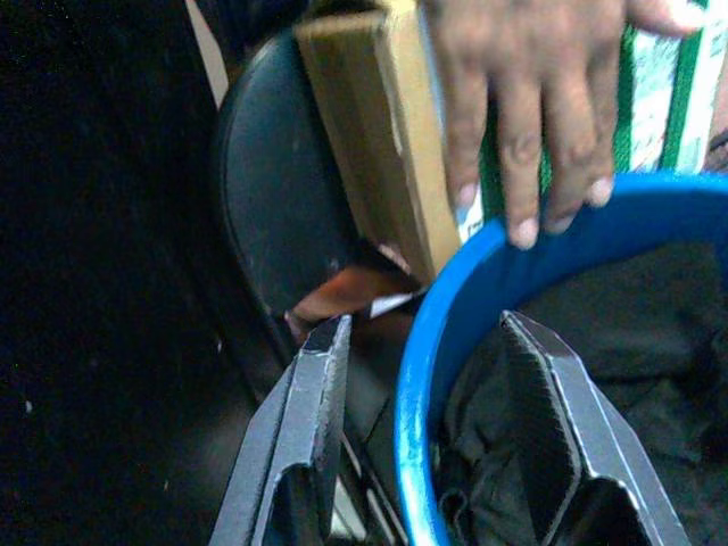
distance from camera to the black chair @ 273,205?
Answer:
33.6 cm
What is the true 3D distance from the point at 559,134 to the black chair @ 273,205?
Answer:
20.3 cm
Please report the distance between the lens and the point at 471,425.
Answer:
27.0 cm
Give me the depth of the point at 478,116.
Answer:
20.8 cm
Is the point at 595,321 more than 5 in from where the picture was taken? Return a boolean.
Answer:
true
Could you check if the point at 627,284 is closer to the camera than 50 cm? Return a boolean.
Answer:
true
